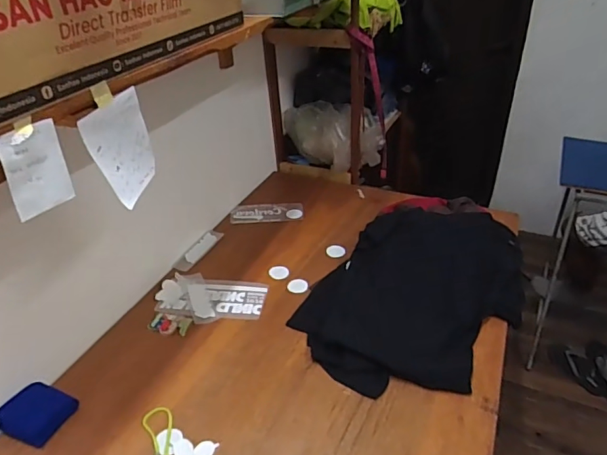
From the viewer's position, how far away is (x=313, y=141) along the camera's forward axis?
68.77 inches

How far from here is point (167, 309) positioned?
121.2 cm

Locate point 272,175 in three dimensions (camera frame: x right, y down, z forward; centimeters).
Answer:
(-12.3, -20.8, 184.1)

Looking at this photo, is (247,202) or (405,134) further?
(405,134)

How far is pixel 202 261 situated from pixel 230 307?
22.1 centimetres

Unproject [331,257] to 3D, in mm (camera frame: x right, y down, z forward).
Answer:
(81, 90, 1361)

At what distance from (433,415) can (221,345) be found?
0.51 meters

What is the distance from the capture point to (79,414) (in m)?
0.96

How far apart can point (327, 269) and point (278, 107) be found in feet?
2.52

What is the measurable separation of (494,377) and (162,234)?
91.9cm

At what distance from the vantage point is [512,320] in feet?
3.71

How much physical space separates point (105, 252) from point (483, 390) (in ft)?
3.00

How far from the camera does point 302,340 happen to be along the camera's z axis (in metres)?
1.11

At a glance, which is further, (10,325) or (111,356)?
(111,356)

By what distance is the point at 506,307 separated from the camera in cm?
113.1

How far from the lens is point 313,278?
129.3 centimetres

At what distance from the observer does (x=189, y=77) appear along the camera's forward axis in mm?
1265

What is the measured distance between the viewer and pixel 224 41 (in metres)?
0.87

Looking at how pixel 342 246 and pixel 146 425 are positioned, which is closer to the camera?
pixel 146 425

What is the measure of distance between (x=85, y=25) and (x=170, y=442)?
74.8 centimetres

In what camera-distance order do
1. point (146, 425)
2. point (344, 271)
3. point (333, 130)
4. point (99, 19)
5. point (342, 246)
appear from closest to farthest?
point (99, 19) < point (146, 425) < point (344, 271) < point (342, 246) < point (333, 130)

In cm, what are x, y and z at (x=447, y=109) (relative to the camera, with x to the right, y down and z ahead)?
(69.2, -56.5, 221.7)

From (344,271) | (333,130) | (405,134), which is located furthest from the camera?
(405,134)
